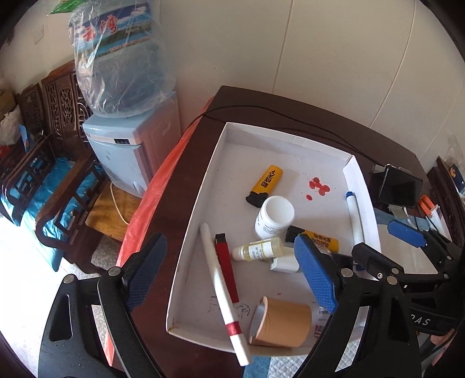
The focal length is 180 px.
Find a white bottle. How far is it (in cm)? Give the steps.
Pixel: (275, 215)
Edges: (258, 212), (289, 225)
Apparent span = √((289 - 258)² + (225 - 212)²) = 34 px
Real span ≈ 3.3 cm
Depth = focal length × real span / apparent span = 180 × 3.3 / 34 = 17.5 cm
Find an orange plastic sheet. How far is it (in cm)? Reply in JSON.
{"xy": [153, 198], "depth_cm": 25.2}
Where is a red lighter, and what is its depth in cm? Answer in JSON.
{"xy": [225, 267], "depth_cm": 17.7}
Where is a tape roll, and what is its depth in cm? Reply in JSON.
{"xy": [283, 321], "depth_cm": 11.7}
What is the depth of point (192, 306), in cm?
15.9
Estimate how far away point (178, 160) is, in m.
0.296
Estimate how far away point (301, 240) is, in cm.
10.0
